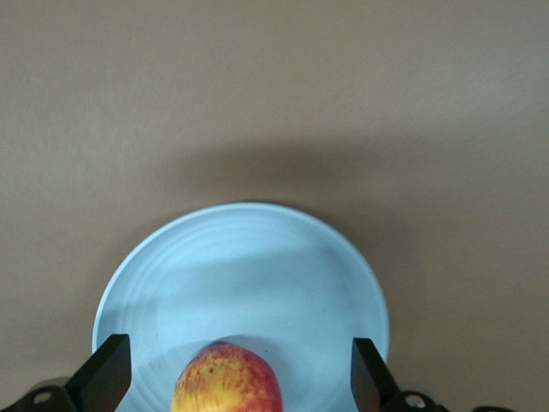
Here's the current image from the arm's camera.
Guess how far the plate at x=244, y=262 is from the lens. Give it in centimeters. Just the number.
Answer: 26.6
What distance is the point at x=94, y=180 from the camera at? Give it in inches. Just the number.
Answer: 9.9
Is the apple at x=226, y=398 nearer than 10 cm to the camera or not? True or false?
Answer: false
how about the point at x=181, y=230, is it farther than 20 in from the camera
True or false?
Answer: false
